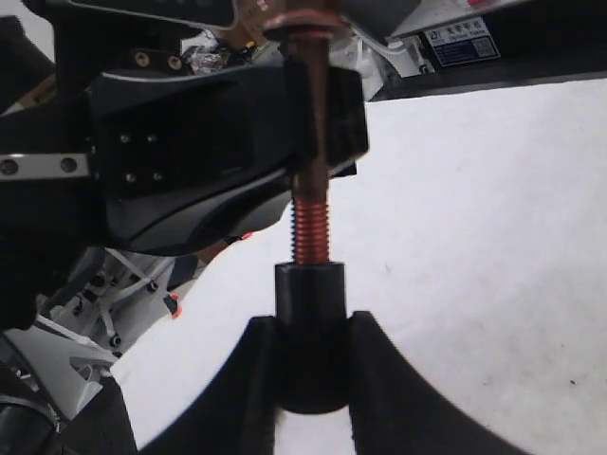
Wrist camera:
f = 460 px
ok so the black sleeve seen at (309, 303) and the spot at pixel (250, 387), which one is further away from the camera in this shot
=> The black sleeve seen at (309, 303)
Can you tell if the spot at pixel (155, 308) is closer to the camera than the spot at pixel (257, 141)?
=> No
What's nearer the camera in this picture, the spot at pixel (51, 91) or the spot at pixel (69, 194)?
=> The spot at pixel (69, 194)
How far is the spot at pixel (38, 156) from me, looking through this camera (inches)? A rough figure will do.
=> 6 inches
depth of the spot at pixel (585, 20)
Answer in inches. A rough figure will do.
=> 22 inches
